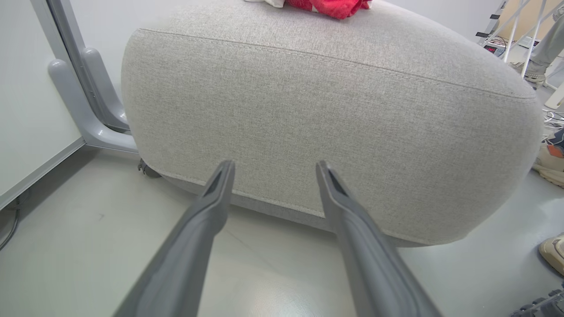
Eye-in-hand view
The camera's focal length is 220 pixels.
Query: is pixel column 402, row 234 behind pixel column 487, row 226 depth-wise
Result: no
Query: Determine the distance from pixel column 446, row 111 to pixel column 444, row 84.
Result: roughly 2.7 cm
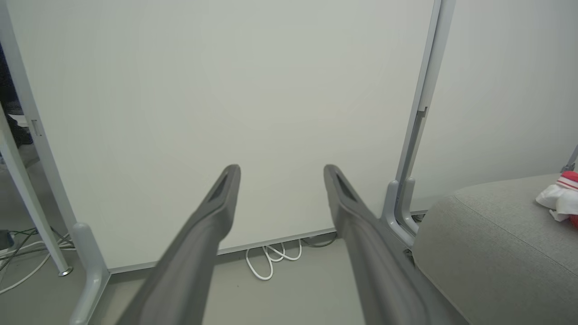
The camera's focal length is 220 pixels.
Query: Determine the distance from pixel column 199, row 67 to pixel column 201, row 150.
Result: roughly 20.2 cm
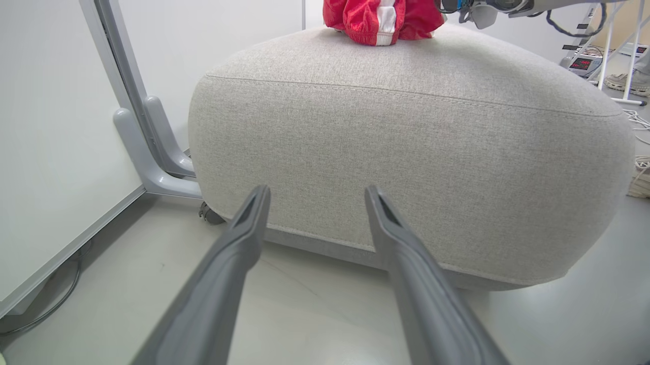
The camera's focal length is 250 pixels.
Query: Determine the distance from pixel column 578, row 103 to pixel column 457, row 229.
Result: roughly 17.5 cm
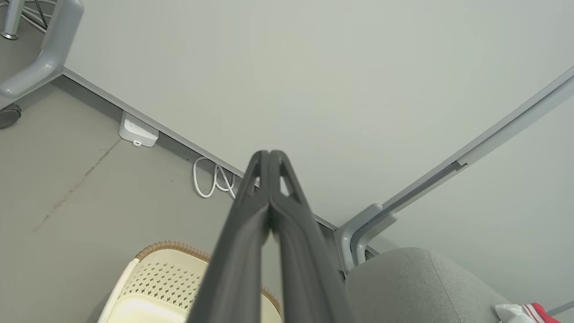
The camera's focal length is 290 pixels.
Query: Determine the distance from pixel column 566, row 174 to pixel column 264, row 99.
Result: roughly 95.1 cm
